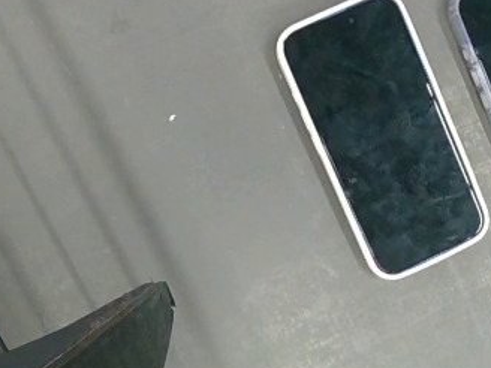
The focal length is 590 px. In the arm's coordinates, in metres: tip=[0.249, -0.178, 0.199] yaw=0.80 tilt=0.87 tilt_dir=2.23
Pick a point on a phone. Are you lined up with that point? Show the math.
Phone: pixel (366, 90)
Where the gripper would land if it went straight down: (284, 252)
Offset right in the image ≈ 0.044 m
Offset up in the image ≈ 0.089 m
Image right, in the arm's axes = (cos(yaw), sin(yaw)) = (cos(0.80), sin(0.80)) = (0.697, 0.717)
Image up, in the arm's axes = (-sin(yaw), cos(yaw)) = (-0.717, 0.697)
Move = offset right × image right + offset up × image up = 0.044 × (0.697, 0.717) + 0.089 × (-0.717, 0.697) = (-0.033, 0.094) m
Goal = tip + move = (0.249, -0.178) + (-0.033, 0.094) = (0.216, -0.084) m
Distance to move = √((-0.033)² + 0.094²) = 0.100 m
Lined up (within 0.02 m)? 0.100 ≥ 0.02, so no
